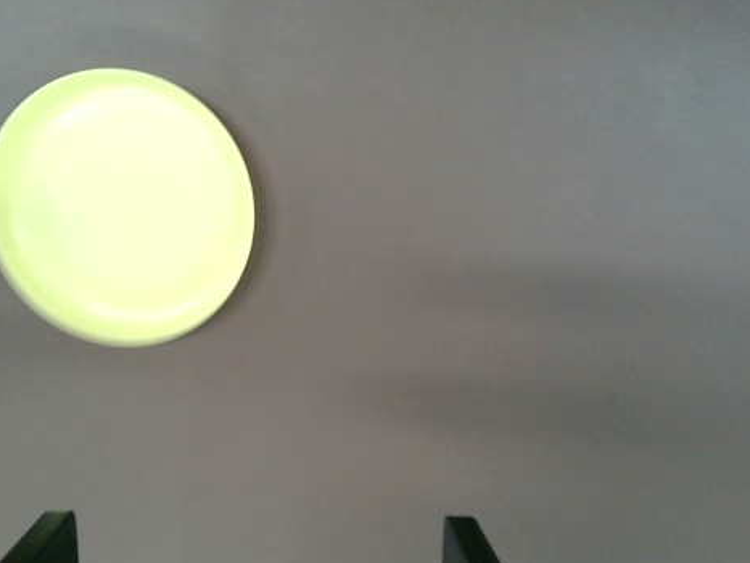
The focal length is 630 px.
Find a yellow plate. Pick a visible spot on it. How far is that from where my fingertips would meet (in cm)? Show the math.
Where the fingertips would meet: at (267, 531), depth ≈ 16.4 cm
Yellow plate: at (119, 198), depth ≈ 43.6 cm
Ahead = object depth − fingertip depth = 43.6 − 16.4 = 27.2 cm
Right of the fingertips ≈ -12.1 cm
Down from the fingertips ≈ -13.4 cm
Total distance = √(ahead² + right² + down²) = √(27.2² + (-12.1)² + (-13.4)²) = 32.6 cm
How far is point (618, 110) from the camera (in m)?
0.406
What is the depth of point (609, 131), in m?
0.409
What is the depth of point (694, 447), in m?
0.454
